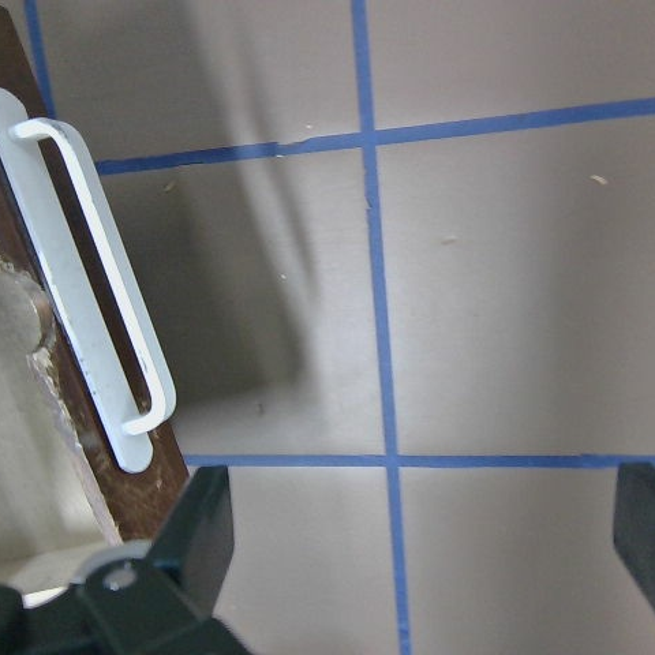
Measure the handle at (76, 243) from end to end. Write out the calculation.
True size ≈ 17.0 cm
Edges: (31, 119), (151, 445)
Size in pixels = √((151 - 31)² + (445 - 119)²) = 347 px
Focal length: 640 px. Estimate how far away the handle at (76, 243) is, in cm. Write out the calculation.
Depth = focal length · true size / size in pixels = 640 · 17.0 / 347 = 31.4 cm
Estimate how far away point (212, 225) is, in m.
0.453
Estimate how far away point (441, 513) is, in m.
0.472
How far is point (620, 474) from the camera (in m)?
0.139
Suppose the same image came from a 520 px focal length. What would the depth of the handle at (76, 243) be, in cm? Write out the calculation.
Depth = focal length · true size / size in pixels = 520 · 17.0 / 347 = 25.5 cm
